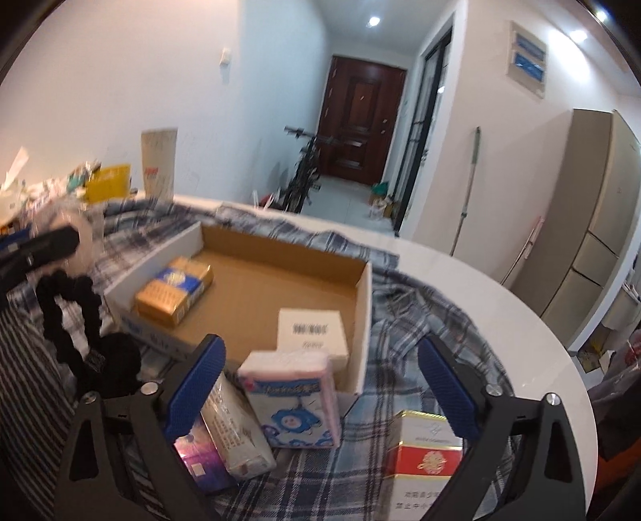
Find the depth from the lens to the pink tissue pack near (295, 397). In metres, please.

0.122 m.

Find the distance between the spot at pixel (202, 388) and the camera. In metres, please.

0.077 m.

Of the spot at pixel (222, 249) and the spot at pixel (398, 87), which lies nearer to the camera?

The spot at pixel (222, 249).

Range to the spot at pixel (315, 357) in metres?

0.128 m.

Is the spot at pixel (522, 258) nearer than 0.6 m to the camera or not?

No.

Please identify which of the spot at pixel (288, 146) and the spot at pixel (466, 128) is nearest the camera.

The spot at pixel (466, 128).

